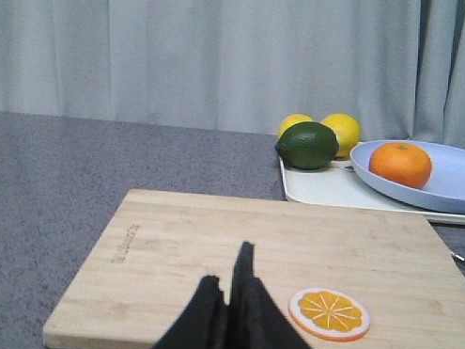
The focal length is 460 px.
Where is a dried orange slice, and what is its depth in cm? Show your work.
Pixel: (329, 313)
Edge pixels: (288, 303), (369, 326)
Size in the image = √((369 - 288)² + (326 - 303)²) = 84 px
Physical size ≈ 5.8 cm
Distance = focal length × physical size / size in the image = 460 × 5.8 / 84 = 31.8 cm
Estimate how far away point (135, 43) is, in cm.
75.8
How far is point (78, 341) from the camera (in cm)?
30.3
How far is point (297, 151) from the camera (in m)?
0.63
